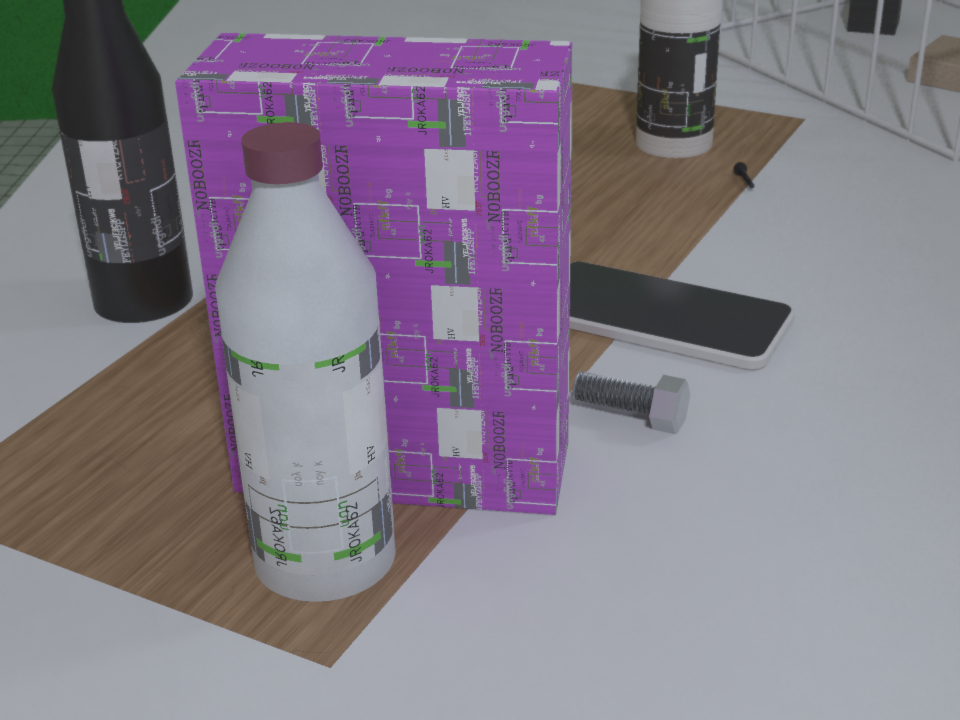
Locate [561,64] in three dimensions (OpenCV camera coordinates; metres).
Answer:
(0.034, -0.122, 0.579)

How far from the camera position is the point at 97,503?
67.9 cm

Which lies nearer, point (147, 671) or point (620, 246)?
point (147, 671)

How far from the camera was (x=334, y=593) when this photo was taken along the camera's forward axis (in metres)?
0.613

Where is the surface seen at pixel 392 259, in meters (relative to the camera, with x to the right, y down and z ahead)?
(-0.038, -0.043, 0.603)

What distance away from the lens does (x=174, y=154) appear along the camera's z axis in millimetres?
1049

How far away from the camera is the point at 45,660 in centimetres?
58.7

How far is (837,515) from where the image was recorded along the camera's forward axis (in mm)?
657

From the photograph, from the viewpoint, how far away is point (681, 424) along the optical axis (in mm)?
720

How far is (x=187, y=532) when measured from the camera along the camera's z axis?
0.658 meters

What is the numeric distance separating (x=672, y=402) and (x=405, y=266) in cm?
17.5

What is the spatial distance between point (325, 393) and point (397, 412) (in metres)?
0.088

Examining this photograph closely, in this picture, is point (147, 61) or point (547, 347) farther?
point (147, 61)

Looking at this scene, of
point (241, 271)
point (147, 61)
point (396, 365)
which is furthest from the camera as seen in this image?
point (147, 61)

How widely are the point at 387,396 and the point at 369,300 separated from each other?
9.0 centimetres

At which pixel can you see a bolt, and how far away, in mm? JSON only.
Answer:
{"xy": [742, 171], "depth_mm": 980}

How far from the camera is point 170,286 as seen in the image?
83.0 cm

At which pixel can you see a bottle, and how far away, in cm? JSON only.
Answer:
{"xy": [305, 378], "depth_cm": 55.4}

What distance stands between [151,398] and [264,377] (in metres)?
0.223
